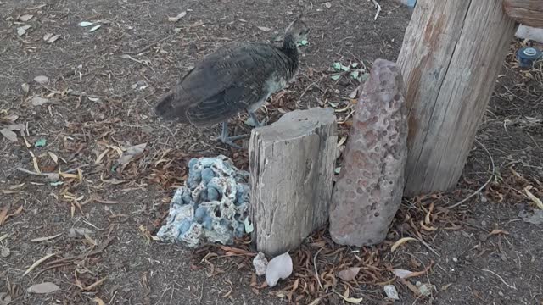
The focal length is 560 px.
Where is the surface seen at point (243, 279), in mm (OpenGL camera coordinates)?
(-144, -665, -2947)

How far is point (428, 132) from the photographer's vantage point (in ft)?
10.1

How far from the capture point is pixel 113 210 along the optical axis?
3.36 meters

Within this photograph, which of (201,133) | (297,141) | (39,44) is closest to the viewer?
(297,141)

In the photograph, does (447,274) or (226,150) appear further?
(226,150)

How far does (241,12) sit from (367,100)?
2706 mm

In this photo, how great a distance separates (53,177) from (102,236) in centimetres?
66

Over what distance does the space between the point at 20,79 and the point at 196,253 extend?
94.2 inches

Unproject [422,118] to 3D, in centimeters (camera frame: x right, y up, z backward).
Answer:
(82, 19, -305)

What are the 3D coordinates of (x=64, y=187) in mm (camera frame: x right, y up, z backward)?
(-1299, -221, -3523)

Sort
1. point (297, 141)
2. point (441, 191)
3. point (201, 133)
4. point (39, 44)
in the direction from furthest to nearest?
point (39, 44)
point (201, 133)
point (441, 191)
point (297, 141)

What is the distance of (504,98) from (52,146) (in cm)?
330

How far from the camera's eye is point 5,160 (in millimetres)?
3736

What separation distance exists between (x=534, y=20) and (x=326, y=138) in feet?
3.69

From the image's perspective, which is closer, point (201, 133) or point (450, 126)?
point (450, 126)

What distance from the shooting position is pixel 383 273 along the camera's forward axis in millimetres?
2951

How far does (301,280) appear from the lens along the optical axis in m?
2.92

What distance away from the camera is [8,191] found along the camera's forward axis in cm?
350

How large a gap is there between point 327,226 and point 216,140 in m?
1.09

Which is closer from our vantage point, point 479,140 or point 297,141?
point 297,141

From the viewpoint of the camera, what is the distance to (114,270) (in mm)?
3018

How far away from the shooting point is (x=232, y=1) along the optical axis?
5379mm

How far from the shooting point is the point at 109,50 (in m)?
4.74
